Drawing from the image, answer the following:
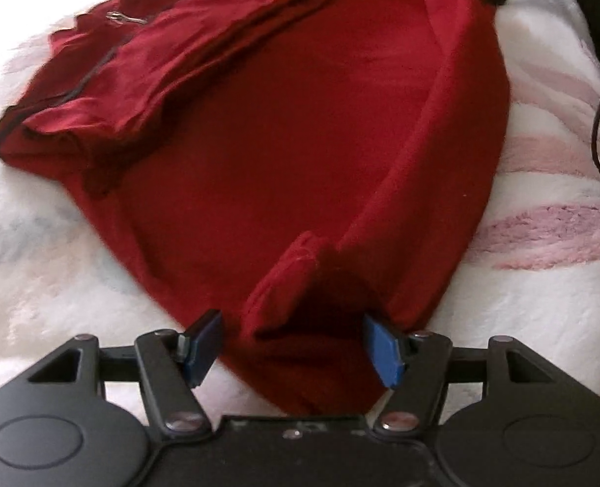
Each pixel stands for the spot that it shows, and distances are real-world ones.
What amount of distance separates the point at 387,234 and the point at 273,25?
0.650 feet

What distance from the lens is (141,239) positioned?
0.187 meters

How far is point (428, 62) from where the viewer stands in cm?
23.7

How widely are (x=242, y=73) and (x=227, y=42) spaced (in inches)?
1.37

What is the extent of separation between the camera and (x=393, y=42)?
251 mm

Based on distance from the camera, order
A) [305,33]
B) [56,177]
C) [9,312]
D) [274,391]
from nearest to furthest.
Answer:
[274,391]
[9,312]
[56,177]
[305,33]

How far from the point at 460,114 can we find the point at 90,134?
0.227 metres

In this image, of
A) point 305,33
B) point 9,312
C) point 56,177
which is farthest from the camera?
point 305,33

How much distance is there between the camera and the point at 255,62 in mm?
242

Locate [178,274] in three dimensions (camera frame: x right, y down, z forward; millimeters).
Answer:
(-61, 16, 178)

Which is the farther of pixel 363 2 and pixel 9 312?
pixel 363 2

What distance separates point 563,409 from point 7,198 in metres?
0.320

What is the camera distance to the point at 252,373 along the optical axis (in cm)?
14.5

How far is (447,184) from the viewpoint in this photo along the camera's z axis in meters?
0.184

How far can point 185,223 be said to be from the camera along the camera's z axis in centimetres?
19.1

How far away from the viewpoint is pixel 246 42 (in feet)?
0.800

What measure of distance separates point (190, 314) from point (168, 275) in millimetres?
25

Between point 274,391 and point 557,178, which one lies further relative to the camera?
point 557,178

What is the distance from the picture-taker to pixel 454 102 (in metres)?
0.193

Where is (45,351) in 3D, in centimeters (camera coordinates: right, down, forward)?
(-13.9, 6.1, 16.1)

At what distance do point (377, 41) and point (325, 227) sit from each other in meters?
0.169

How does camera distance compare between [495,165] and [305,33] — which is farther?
[305,33]

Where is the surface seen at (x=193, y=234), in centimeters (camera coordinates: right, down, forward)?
(-5.6, -0.5, 18.8)
